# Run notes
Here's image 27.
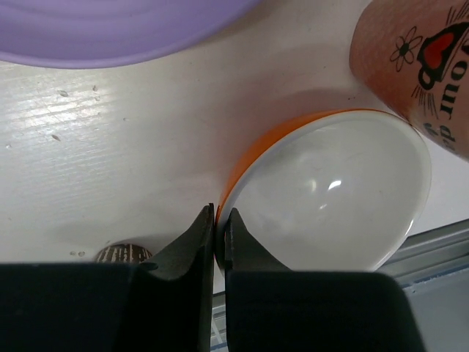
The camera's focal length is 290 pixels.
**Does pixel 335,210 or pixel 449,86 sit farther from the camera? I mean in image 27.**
Pixel 335,210 is the farther one.

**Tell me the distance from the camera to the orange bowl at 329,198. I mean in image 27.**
About 18.5cm from the camera.

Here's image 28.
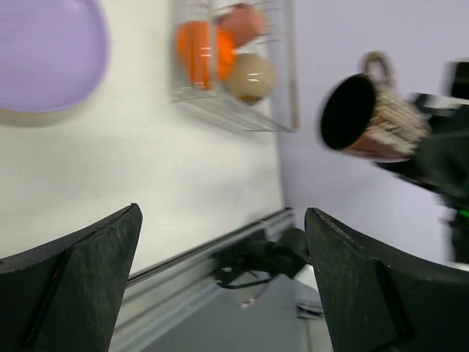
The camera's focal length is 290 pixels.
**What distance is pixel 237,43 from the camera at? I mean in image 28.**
I'd estimate 53.1cm.

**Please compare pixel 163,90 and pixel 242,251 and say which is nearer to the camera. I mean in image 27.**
Should be pixel 242,251.

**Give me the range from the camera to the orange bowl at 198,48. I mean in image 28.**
It's 44.3cm away.

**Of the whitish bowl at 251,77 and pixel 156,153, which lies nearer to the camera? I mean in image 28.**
Pixel 156,153, I think.

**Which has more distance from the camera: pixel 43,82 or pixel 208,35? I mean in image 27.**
Looks like pixel 43,82.

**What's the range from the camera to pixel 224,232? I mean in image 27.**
10.5cm, roughly.

